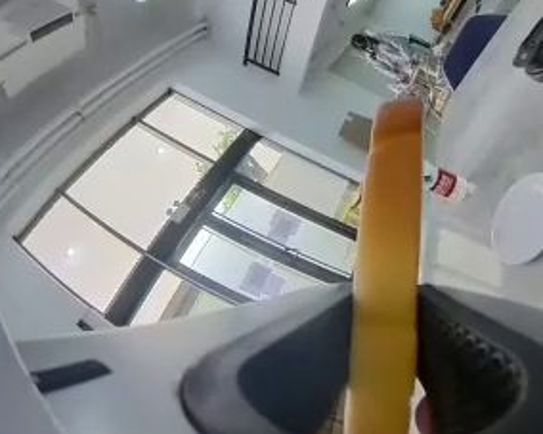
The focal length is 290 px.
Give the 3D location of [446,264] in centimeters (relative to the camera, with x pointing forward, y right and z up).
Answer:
(53.8, 35.3, -11.7)

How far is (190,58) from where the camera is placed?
17.366ft

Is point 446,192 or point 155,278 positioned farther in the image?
point 155,278

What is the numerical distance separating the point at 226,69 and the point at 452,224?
18.341ft

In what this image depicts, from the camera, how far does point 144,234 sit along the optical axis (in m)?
4.169

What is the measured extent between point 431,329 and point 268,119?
5023 millimetres

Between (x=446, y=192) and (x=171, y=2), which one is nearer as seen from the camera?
(x=446, y=192)

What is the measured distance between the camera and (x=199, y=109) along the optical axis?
5161 millimetres

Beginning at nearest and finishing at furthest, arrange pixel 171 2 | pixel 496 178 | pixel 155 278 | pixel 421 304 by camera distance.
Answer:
pixel 421 304 → pixel 496 178 → pixel 155 278 → pixel 171 2

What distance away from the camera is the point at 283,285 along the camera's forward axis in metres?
4.003

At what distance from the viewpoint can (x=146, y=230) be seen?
419.0 cm

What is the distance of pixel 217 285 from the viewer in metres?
3.968

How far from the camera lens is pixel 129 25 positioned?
14.210 ft

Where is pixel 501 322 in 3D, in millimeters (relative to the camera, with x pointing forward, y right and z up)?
(67, 63, -35)

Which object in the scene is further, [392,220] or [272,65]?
[272,65]

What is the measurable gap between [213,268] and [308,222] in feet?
4.815

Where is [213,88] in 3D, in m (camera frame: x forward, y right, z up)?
(5.031, -1.139, 2.196)

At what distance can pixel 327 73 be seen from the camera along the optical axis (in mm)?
5441

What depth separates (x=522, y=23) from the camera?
0.465m

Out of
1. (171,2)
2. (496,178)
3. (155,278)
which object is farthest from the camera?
(171,2)

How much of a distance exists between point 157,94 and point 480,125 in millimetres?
5582

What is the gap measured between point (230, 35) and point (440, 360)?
6237 mm

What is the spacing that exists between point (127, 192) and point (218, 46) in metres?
3.314
